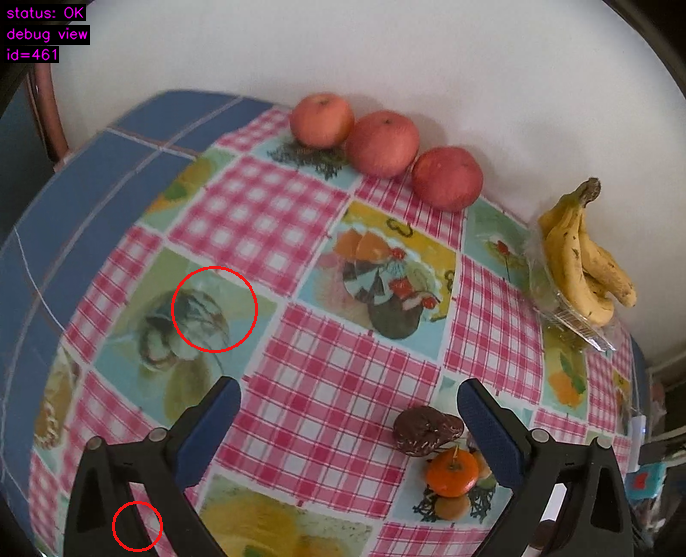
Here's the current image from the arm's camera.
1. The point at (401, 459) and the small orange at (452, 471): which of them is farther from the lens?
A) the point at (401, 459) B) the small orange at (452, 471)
A
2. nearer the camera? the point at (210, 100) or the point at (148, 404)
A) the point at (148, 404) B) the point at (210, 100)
A
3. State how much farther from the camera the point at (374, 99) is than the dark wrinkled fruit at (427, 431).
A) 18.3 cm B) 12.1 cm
B
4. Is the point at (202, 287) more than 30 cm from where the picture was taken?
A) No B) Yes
A
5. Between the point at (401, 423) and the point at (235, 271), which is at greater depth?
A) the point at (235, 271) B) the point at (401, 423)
A
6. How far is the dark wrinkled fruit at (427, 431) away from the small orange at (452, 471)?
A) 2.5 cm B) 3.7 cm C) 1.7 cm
B
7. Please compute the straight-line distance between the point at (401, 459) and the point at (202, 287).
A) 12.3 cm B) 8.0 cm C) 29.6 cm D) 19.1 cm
D
